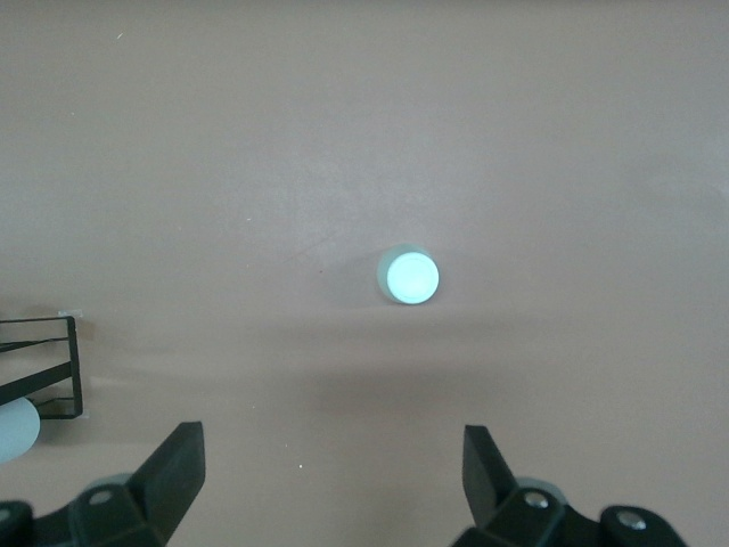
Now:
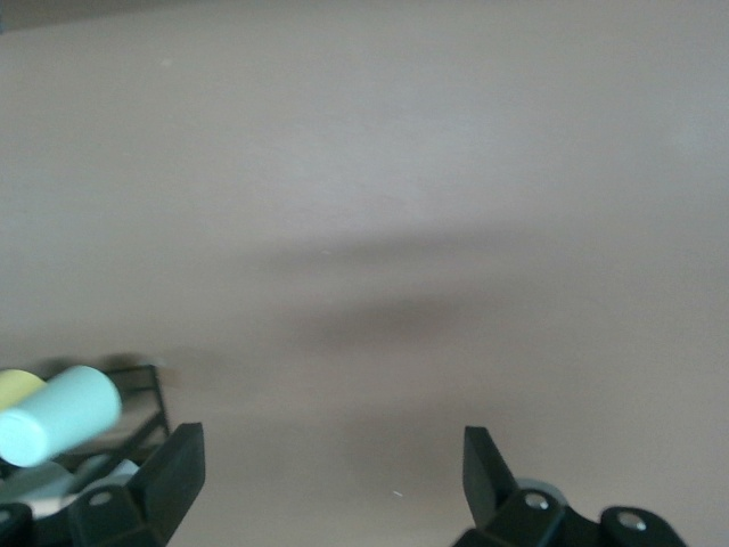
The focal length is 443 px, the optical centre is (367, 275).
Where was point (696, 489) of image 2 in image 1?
[590, 479]
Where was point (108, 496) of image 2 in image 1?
on the gripper
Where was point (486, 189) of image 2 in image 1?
[398, 172]
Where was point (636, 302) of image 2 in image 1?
[533, 289]
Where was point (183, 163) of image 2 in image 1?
[123, 127]
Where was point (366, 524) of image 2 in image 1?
[266, 497]
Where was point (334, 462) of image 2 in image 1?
[239, 428]
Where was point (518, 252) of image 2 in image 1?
[426, 233]
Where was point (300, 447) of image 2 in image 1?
[206, 410]
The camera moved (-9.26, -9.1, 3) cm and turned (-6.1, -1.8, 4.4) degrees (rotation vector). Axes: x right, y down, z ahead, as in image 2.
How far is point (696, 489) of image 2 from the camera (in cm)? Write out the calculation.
In image 1: (590, 479)
Lens distortion: small
Corrected for the turn = (590, 479) rotated by (6.1, 1.8, -4.4) degrees = (611, 410)
Disparity in x = 611 − 696 = -85 px
Pixels from centre = 611 − 367 = 244 px
Depth = (focal length × move right − pixels from centre × move ahead) / disparity = (443 × (-9.26) − 244 × 3) / (-85) = (-4102.18 − 732) / (-85) = -4834.18 / (-85) = 56.9 cm
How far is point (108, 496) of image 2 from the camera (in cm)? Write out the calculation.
In image 1: it moves with the camera, so can't triangulate
Depth by eye ≈ 10.7 cm
